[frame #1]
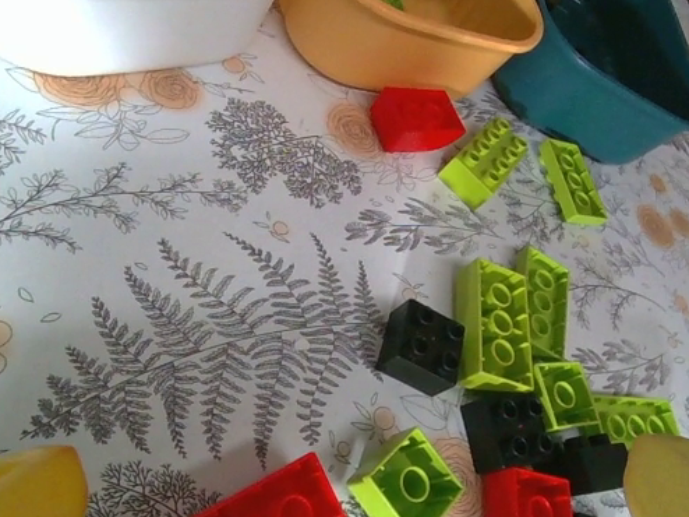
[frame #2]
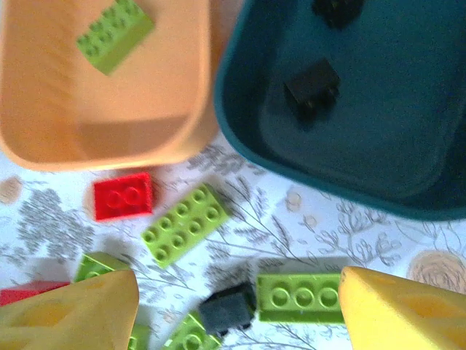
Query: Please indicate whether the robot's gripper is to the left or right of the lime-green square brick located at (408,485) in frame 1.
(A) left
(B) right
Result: A
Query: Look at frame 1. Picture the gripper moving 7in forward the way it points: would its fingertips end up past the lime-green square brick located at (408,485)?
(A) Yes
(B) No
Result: A
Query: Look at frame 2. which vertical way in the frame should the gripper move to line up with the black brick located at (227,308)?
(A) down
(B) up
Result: A
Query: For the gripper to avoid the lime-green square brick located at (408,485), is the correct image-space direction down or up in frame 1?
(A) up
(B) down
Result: A
